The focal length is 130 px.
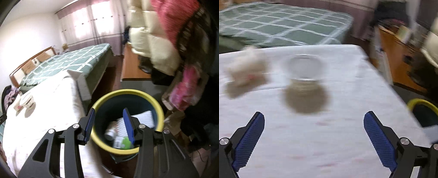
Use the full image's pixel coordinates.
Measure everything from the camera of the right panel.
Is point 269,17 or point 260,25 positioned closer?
point 260,25

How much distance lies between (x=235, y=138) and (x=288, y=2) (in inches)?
134.36

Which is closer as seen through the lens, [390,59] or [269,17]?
[390,59]

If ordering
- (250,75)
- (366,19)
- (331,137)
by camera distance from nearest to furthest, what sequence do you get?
(331,137) < (250,75) < (366,19)

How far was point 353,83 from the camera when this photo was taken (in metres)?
0.33

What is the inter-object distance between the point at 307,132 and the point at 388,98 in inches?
8.63

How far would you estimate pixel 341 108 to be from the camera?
268mm

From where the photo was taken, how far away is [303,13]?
1.61 m

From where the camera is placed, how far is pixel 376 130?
92 mm

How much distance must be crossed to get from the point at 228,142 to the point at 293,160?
13.6 centimetres

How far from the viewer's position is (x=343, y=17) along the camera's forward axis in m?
1.73

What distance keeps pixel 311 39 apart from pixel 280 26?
439 mm

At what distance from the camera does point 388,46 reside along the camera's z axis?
1175 millimetres

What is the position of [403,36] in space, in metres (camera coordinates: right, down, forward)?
(1.000, -0.648, 1.425)

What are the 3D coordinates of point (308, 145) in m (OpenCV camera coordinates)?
(-0.030, 0.091, 0.197)

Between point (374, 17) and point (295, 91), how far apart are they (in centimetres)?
248.2

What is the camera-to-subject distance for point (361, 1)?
2.32 meters

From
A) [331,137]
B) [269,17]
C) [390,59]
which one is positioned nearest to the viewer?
[331,137]

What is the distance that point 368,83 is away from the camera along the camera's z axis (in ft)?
1.13

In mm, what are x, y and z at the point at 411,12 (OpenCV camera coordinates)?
(1624, -1365, 1824)

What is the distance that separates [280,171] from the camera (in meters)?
0.15

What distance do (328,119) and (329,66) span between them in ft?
0.55

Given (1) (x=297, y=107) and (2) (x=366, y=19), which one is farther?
(2) (x=366, y=19)
